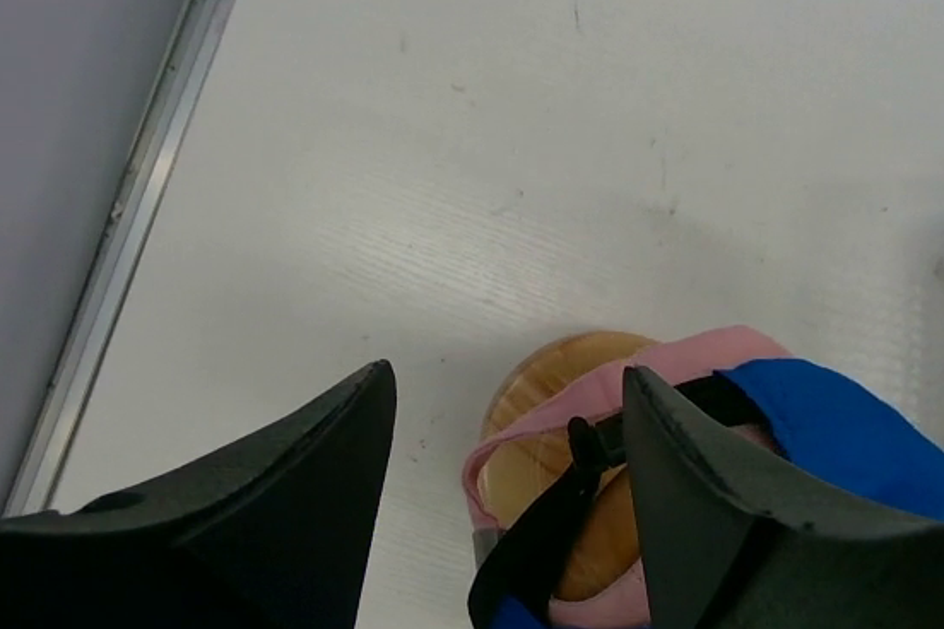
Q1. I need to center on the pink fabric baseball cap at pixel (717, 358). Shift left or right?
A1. Right.

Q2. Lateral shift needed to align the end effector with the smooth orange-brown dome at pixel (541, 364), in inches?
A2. 0.3 in to the right.

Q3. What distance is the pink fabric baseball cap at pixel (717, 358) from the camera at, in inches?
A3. 8.6 in.

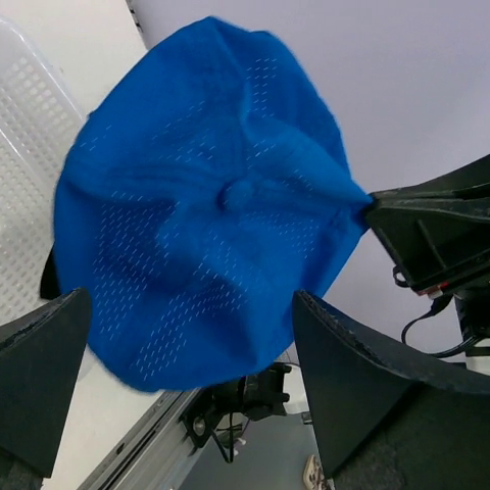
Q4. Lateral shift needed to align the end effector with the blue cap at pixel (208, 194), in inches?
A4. 0.2 in to the right.

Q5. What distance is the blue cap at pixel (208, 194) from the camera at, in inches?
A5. 7.5 in.

